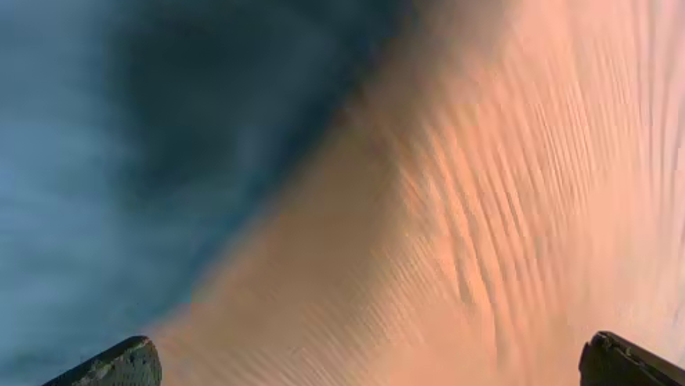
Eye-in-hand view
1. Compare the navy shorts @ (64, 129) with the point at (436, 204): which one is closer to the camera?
the navy shorts @ (64, 129)
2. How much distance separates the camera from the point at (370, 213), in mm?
253 mm
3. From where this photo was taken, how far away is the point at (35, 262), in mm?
191 mm
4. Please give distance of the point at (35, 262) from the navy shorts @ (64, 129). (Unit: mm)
58 mm
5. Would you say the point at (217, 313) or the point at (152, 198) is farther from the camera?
the point at (217, 313)
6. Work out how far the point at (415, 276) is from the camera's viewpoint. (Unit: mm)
285 mm
